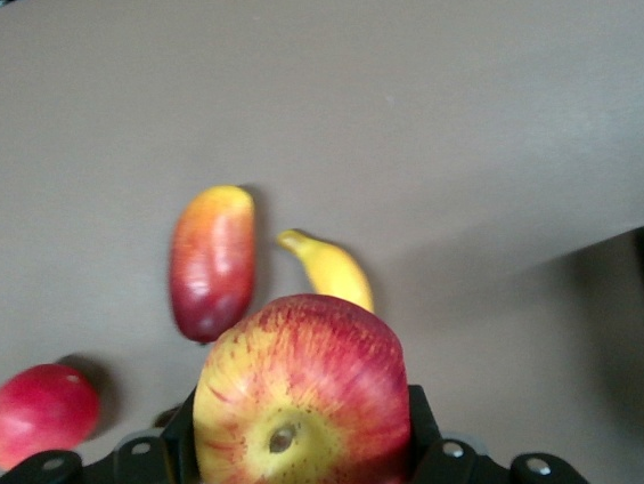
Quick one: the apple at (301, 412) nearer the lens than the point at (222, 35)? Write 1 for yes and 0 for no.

1

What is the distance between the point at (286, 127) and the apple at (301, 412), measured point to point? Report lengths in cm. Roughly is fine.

My estimate is 29 centimetres.

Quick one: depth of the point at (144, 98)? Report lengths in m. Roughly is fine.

I'd say 0.38 metres.

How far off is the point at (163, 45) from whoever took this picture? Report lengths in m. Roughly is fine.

Somewhere near 0.37 metres.

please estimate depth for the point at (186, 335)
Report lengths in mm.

Roughly 332 millimetres.

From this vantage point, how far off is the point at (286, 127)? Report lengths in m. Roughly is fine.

0.37 metres.

